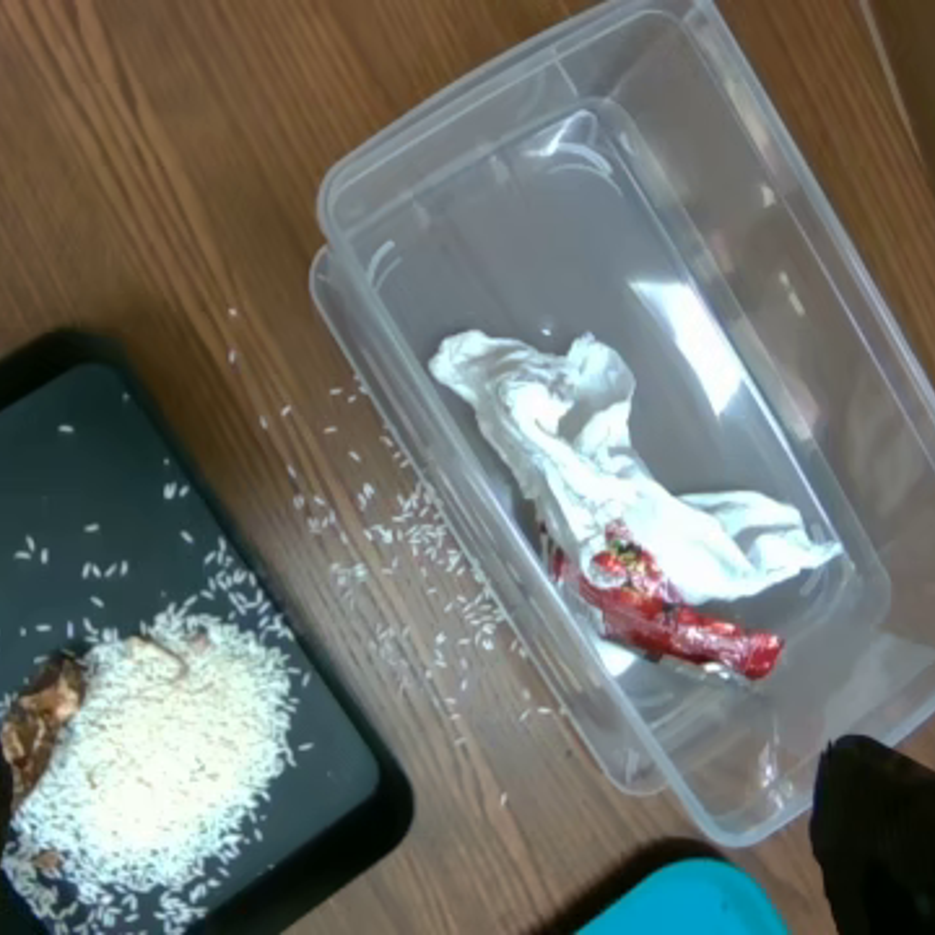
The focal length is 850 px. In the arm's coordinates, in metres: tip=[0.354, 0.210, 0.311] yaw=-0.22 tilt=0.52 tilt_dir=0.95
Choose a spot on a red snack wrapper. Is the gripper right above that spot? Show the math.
Red snack wrapper: pixel (653, 622)
Where the gripper would land: (270, 552)
Error right in the image: about 0.178 m
Error up in the image: about -0.032 m
Image right, in the arm's axes = (cos(yaw), sin(yaw)) = (cos(-0.22), sin(-0.22)) = (0.976, -0.218)
Image up, in the arm's axes = (-sin(yaw), cos(yaw)) = (0.218, 0.976)
Move = error right * image right + error up * image up = 0.178 * (0.976, -0.218) + (-0.032) * (0.218, 0.976) = (0.167, -0.070) m
Target = tip + move = (0.354, 0.210) + (0.167, -0.070) = (0.521, 0.140) m
Length of the move = sqrt(0.167^2 + (-0.070)^2) = 0.181 m
Lined up (within 0.02 m)? 0.181 >= 0.02, so no
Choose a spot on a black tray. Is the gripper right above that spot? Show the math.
Black tray: pixel (35, 455)
Where the gripper would land: (270, 552)
Error right in the image: about -0.106 m
Error up in the image: about 0.045 m
Image right, in the arm's axes = (cos(yaw), sin(yaw)) = (cos(-0.22), sin(-0.22)) = (0.976, -0.218)
Image up, in the arm's axes = (-sin(yaw), cos(yaw)) = (0.218, 0.976)
Move = error right * image right + error up * image up = -0.106 * (0.976, -0.218) + 0.045 * (0.218, 0.976) = (-0.094, 0.067) m
Target = tip + move = (0.354, 0.210) + (-0.094, 0.067) = (0.260, 0.277) m
Length of the move = sqrt((-0.094)^2 + 0.067^2) = 0.115 m
Lined up (within 0.02 m)? 0.115 >= 0.02, so no
